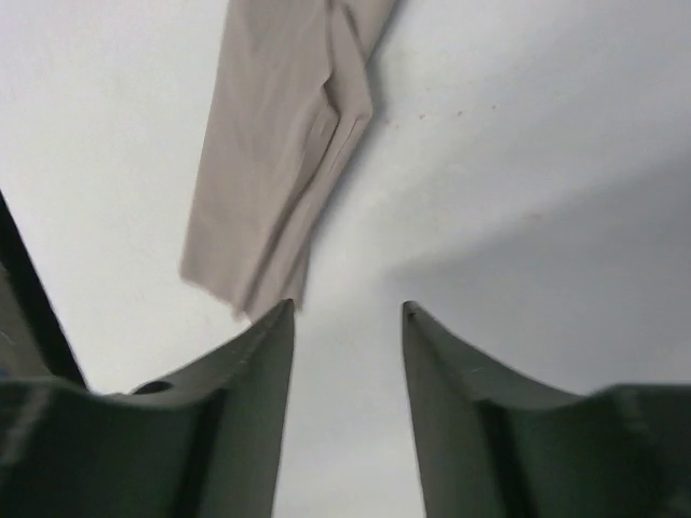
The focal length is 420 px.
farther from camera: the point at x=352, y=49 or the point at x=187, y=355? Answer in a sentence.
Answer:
For the point at x=352, y=49 versus the point at x=187, y=355, the deeper object is the point at x=187, y=355.
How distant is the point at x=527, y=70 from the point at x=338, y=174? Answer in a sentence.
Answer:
The point at x=527, y=70 lies at a distance from the point at x=338, y=174 of about 93 mm.
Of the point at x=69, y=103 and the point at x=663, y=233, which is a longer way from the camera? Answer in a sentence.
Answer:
When the point at x=69, y=103 and the point at x=663, y=233 are compared by camera distance, the farther is the point at x=69, y=103.
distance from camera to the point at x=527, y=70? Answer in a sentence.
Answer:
Looking through the camera, the point at x=527, y=70 is about 171 mm away.
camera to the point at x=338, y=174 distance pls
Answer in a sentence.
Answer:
The camera is separated from the point at x=338, y=174 by 208 mm.
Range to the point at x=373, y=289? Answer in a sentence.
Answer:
From the lens, the point at x=373, y=289 is about 211 mm away.
